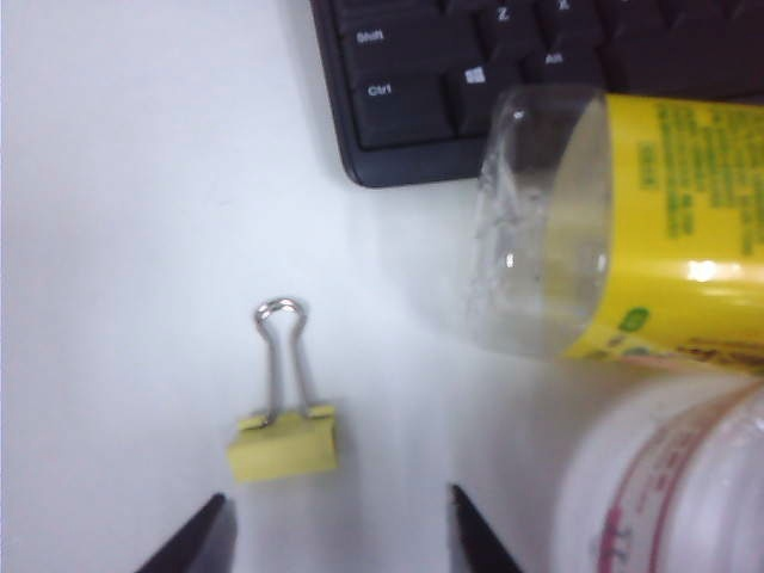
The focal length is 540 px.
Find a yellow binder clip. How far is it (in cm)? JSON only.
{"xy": [277, 444], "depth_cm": 13.3}
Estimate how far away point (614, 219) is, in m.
0.105
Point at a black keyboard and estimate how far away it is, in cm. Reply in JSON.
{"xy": [418, 71], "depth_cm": 16.0}
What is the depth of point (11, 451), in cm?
14.6
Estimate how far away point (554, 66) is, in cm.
15.8
